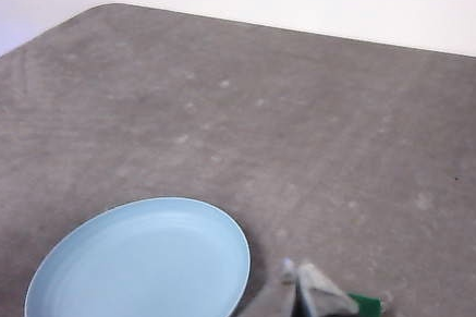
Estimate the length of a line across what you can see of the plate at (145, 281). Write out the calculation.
True size ≈ 20.3 cm
Opposite edges: (25, 315), (249, 259)
Size in pixels = √((249 - 25)² + (315 - 259)²) = 231 px
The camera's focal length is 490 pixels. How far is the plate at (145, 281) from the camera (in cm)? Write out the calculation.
Depth = focal length × true size / size in pixels = 490 × 20.3 / 231 = 43.1 cm
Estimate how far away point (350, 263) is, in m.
0.477
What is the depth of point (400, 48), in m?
0.795
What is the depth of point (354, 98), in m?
0.695
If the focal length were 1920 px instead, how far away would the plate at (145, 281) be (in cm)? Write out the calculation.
Depth = focal length × true size / size in pixels = 1920 × 20.3 / 231 = 168.7 cm
